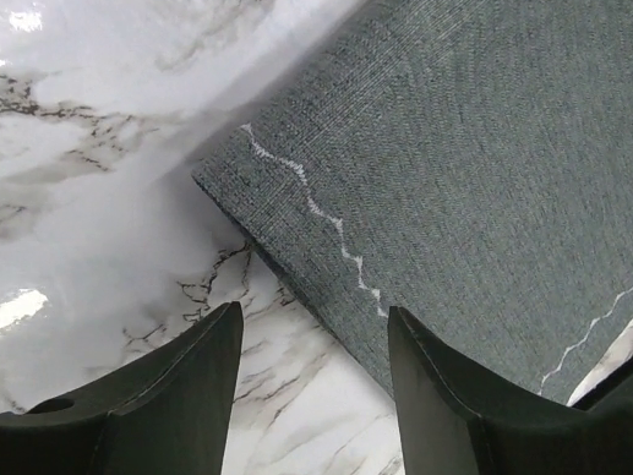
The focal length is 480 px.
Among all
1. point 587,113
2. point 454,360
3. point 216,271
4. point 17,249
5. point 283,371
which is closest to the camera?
point 454,360

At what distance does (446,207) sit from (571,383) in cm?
15.2

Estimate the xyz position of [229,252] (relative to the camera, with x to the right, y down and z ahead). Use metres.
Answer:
(-0.031, 0.006, 0.174)

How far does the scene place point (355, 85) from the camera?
0.468 ft

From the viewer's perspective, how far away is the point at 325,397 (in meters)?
0.21

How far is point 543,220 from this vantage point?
0.23m

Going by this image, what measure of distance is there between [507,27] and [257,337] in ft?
0.50

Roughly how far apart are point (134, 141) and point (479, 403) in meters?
0.12

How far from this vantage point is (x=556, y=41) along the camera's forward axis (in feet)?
0.66

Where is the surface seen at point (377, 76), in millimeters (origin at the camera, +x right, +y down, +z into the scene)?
(18, -48, 145)

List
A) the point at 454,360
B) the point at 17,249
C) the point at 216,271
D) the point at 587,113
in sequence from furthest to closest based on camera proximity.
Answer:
the point at 587,113 → the point at 216,271 → the point at 17,249 → the point at 454,360

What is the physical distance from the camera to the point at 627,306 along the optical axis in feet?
0.91

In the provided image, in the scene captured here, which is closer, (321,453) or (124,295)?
(124,295)

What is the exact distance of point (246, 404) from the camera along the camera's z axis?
0.648 feet

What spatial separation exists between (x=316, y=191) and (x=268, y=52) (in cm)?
5.1

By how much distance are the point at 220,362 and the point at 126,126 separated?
3.05 inches

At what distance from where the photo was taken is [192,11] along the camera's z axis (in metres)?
0.14

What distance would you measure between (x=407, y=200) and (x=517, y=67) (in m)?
0.07

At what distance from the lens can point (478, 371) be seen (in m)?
0.09

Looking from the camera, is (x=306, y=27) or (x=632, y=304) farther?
(x=632, y=304)

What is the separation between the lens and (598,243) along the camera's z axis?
258 millimetres

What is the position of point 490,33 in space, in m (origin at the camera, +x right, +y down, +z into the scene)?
(0.062, -0.073, 0.172)

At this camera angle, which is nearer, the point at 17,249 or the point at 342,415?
the point at 17,249
